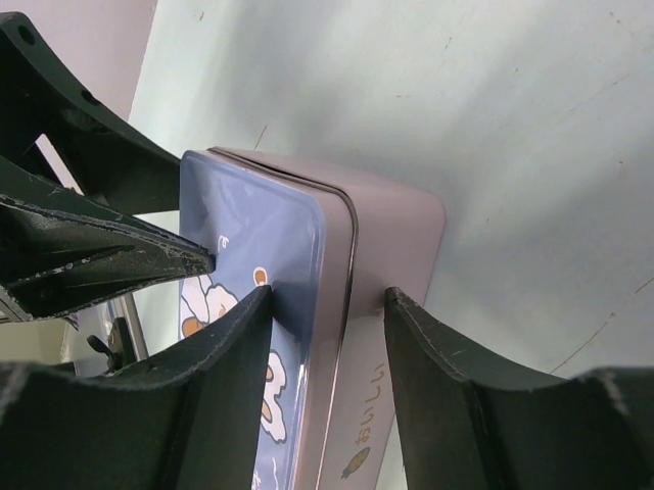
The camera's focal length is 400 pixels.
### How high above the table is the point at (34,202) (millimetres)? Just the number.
134

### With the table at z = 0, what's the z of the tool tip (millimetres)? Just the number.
52

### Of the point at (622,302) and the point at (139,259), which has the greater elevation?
point at (139,259)

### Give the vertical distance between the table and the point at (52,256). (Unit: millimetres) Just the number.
127

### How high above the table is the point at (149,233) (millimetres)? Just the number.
94

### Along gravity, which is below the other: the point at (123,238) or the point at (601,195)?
point at (601,195)

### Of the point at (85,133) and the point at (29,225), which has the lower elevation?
point at (85,133)

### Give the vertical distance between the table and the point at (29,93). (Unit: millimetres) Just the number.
131

